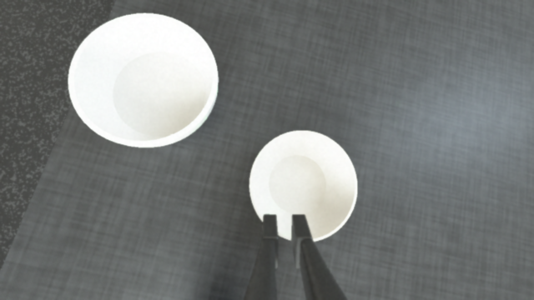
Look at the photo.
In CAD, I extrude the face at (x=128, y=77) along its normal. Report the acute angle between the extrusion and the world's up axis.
0 deg.
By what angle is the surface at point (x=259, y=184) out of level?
45 deg.
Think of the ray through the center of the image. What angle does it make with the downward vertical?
10 deg.
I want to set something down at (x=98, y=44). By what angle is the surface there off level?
83 deg.
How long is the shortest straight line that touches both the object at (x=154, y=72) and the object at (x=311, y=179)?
63 millimeters.
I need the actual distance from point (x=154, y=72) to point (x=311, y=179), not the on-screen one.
212 millimeters.
